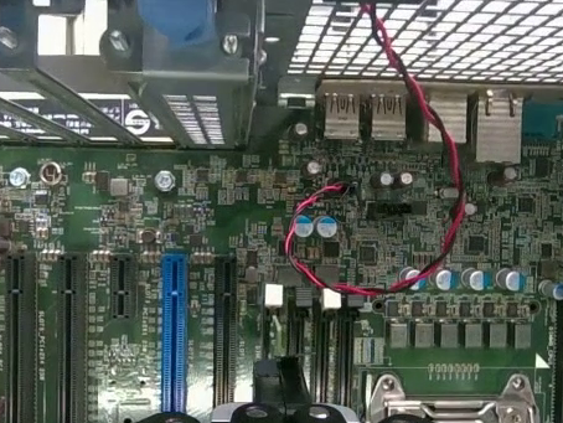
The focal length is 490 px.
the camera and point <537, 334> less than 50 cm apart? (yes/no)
yes
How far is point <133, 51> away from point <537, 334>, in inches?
7.8
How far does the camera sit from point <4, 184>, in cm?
19.0
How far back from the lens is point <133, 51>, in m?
0.089
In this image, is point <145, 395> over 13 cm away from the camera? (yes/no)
yes
